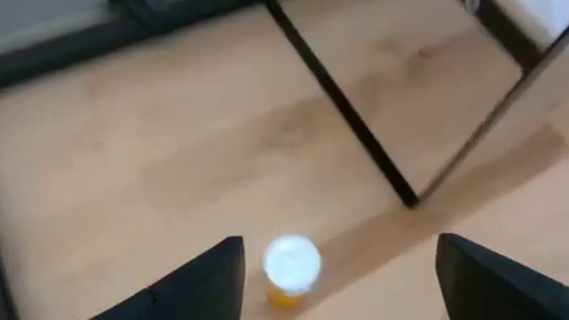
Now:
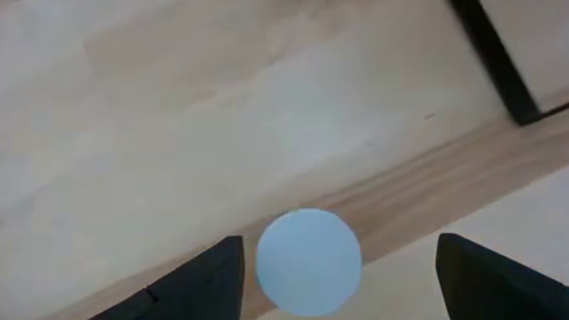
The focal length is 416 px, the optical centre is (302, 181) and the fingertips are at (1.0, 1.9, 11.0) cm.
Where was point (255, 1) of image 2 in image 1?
[249, 141]
